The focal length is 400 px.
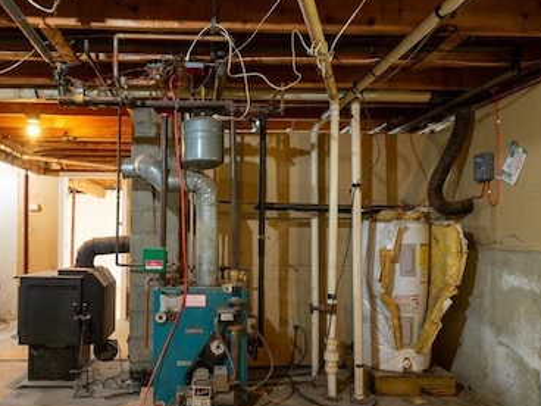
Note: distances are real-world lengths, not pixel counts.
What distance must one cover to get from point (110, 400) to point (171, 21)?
2.44 meters

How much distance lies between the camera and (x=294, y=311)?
138 inches

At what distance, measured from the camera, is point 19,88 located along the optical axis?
2.64 meters

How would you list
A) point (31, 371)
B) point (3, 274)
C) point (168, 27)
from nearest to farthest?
point (168, 27) → point (31, 371) → point (3, 274)

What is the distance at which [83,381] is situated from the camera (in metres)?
2.79

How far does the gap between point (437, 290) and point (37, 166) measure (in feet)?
16.3

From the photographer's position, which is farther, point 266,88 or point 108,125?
point 108,125

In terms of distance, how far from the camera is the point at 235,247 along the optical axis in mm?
3131

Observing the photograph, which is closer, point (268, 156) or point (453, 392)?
point (453, 392)

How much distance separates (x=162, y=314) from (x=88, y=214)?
5878 mm

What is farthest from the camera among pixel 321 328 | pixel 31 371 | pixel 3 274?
pixel 3 274

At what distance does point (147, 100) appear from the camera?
2608 mm

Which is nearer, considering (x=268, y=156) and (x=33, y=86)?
(x=33, y=86)

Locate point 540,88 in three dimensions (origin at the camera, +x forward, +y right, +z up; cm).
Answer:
(285, 163, 69)

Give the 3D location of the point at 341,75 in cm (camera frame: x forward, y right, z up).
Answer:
(302, 47, 88)

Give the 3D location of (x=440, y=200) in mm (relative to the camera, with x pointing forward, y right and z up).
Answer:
(3383, 1278, 0)

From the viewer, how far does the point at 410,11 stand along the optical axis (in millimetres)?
2330

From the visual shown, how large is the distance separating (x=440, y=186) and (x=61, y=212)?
4.95m

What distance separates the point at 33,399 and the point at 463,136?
3.68m

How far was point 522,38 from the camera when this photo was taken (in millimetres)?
2784

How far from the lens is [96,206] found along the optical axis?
7.64 meters

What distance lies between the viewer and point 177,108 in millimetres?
2601

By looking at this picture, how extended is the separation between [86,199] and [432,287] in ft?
21.2
